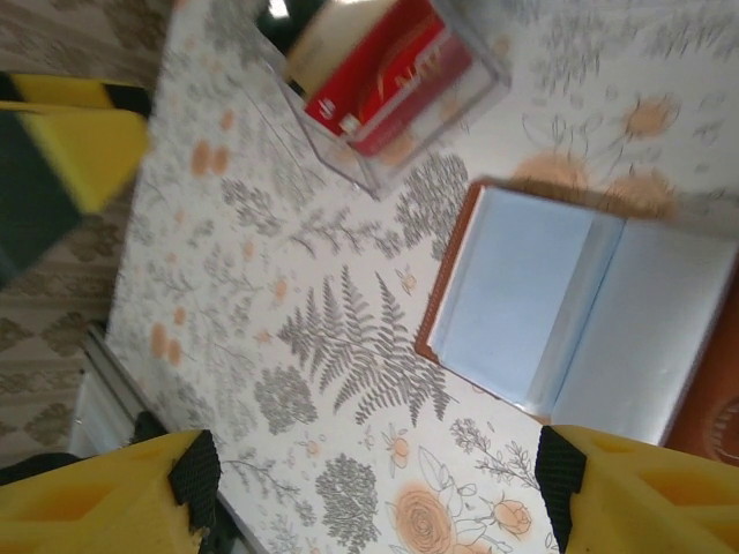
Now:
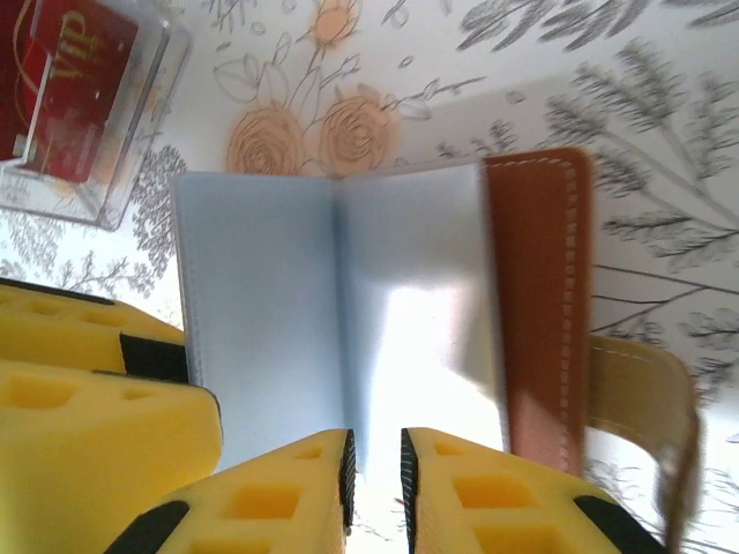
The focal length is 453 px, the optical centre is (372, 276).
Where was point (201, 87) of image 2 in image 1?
[506, 124]
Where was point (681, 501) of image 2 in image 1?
out of view
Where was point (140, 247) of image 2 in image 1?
[398, 220]
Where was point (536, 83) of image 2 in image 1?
out of view
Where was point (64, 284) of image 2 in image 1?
[309, 224]
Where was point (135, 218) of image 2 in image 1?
[401, 197]
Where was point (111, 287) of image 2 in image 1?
[356, 240]
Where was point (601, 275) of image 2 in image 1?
out of view
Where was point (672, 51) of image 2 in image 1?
out of view
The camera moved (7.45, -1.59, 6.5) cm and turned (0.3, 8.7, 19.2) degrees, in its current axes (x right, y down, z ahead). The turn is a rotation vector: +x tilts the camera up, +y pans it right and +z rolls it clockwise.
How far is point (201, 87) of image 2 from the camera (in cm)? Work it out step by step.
In image 1: (506, 124)
Lens distortion: small
Without the rotation = (506, 124) rotated by (-0.3, -8.7, -19.2) degrees = (380, 107)
Parallax in x = 380 − 201 = 179 px
Pixels from centre = 380 − 372 = 8 px
Depth = (focal length × move right − pixels from centre × move ahead) ÷ parallax = (453 × 7.45 − 8 × 6.5) ÷ 179 = (3374.85 − 52) ÷ 179 = 3322.85 ÷ 179 = 18.6 cm
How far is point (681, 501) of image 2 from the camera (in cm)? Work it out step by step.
In image 1: out of view, so can't triangulate
Estimated depth ≈ 10.9 cm
